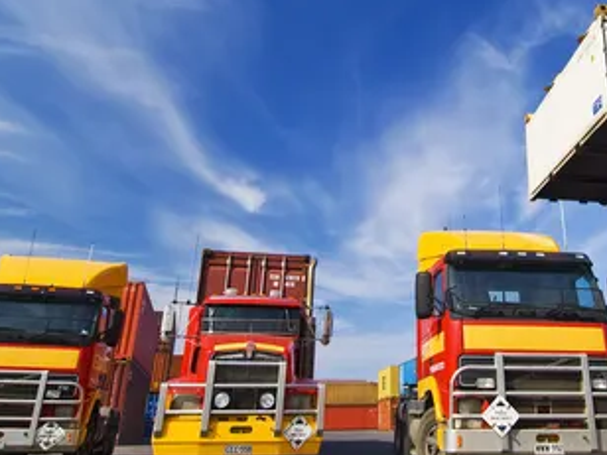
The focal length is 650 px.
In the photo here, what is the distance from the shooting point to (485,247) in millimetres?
10958

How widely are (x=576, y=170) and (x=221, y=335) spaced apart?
25.8 ft

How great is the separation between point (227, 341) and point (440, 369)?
367 centimetres

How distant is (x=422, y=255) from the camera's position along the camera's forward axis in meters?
11.7

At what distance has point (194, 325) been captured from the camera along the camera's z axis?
444 inches

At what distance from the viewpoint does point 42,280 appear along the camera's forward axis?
12.6m

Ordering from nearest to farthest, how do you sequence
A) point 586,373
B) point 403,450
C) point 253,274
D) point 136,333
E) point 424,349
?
point 586,373, point 424,349, point 403,450, point 253,274, point 136,333

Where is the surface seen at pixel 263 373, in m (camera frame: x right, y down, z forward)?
(-0.53, 2.08, 9.78)

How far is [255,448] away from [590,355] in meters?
4.68

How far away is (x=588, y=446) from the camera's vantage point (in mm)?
7435

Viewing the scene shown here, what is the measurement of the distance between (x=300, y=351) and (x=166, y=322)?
229cm

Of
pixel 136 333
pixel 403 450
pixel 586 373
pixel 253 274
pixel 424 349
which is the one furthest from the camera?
pixel 136 333

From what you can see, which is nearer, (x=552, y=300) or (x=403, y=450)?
(x=552, y=300)

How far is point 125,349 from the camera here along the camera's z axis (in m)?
20.5

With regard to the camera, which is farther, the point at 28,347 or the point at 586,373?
the point at 28,347

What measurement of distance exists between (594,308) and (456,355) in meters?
2.04

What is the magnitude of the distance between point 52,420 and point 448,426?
6182mm

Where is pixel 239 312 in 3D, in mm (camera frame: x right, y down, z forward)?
(-995, 1368, 11115)

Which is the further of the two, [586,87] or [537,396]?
[586,87]

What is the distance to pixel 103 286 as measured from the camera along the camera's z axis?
1299 centimetres

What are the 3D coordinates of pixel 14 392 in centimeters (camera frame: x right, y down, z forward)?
(-424, 243, 1078)

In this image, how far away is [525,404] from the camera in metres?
7.67

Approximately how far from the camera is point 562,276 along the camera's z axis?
8496 millimetres
